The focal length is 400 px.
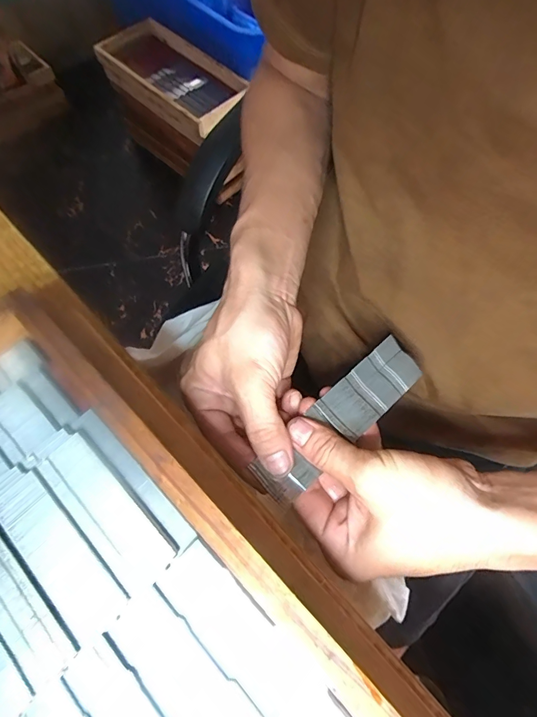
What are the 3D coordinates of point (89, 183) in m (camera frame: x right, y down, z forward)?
(-0.574, -0.561, 1.300)

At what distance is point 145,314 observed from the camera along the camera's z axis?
1.118 metres

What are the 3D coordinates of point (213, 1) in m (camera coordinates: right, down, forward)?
(-0.144, -0.936, 1.062)

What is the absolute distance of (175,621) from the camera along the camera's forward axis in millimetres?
169

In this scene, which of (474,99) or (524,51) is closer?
(524,51)

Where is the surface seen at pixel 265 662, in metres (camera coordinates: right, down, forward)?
(-0.001, 0.124, 0.165)

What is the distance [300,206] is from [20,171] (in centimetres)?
143.1

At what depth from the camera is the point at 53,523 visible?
0.606 feet

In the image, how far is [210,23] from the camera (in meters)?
1.091

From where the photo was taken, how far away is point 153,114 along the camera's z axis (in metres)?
1.205

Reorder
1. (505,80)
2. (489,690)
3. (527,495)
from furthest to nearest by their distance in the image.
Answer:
(489,690)
(527,495)
(505,80)

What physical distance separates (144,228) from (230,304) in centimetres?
112.5

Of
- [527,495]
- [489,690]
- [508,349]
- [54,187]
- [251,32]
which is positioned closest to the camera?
[527,495]

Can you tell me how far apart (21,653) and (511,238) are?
0.324 meters

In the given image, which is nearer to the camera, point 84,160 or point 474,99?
point 474,99

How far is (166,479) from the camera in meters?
0.171

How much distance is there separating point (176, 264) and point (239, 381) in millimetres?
1013

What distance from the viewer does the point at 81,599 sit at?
0.172 metres

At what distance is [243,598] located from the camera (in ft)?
0.567

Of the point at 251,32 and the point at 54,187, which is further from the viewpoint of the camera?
the point at 54,187

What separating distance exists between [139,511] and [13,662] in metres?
0.071

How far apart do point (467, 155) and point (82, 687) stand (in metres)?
0.308

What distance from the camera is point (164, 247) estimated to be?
1.200 metres
